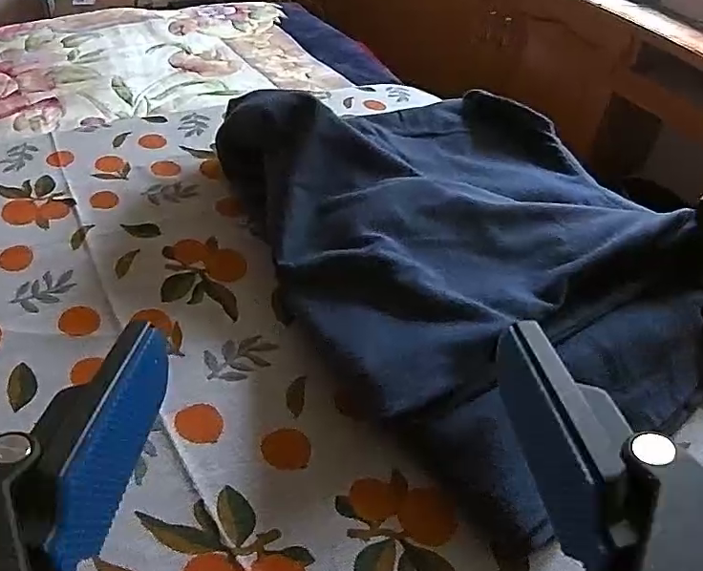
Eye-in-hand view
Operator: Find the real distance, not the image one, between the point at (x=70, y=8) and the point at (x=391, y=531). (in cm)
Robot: Approximately 181.7cm.
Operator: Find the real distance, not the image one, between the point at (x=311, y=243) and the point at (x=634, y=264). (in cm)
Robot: Approximately 17.5cm.
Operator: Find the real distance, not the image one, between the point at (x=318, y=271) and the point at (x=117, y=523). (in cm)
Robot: Approximately 14.6cm.
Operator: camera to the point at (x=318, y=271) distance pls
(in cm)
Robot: Approximately 27.8cm.
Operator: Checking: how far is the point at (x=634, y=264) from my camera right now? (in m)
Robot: Approximately 0.298m.
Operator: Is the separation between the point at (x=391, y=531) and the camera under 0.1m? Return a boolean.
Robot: False
